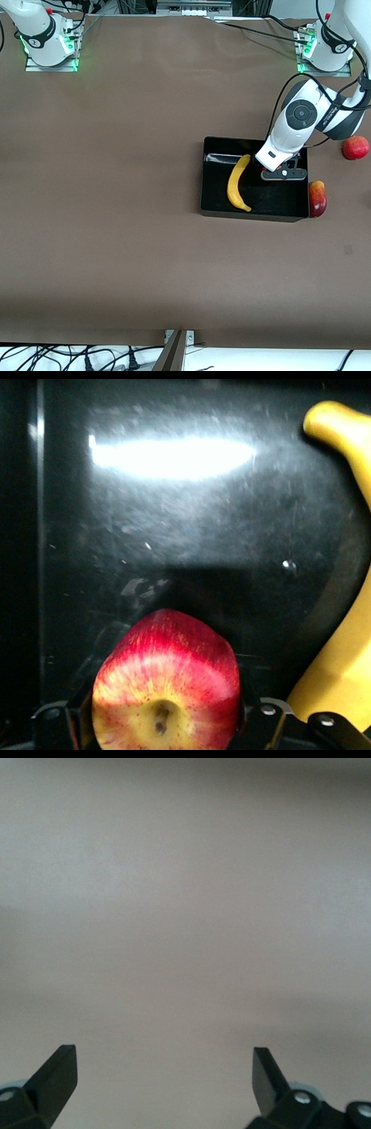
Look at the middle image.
1. In this picture, how far from the camera is the spot at x=99, y=579? Round it. Tell me briefly.
Its depth is about 18 centimeters.
2. Based on this photo, what's the distance between the spot at x=99, y=579 and the glossy box floor near x=171, y=534? Round it. Tell me briefly.
It's about 5 centimeters.
3. Which one's nearer, the spot at x=223, y=704 or the spot at x=67, y=639? Tell me briefly.
It looks like the spot at x=223, y=704 is nearer.
4. Between the spot at x=67, y=639 and the spot at x=120, y=570, how far is it? Round it. Tell me briefly.
roughly 6 centimeters
